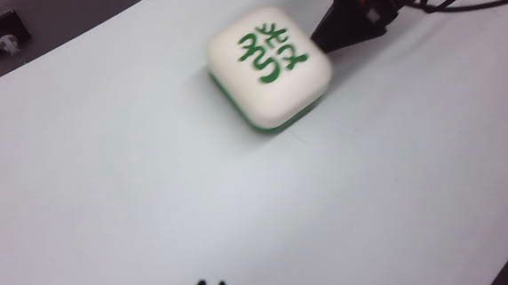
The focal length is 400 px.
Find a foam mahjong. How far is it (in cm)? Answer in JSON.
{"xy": [269, 67], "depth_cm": 34.7}
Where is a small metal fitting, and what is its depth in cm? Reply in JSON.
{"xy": [10, 43], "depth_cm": 76.8}
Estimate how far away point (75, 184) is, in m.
0.35
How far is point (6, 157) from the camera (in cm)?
35.9
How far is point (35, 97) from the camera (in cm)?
38.4
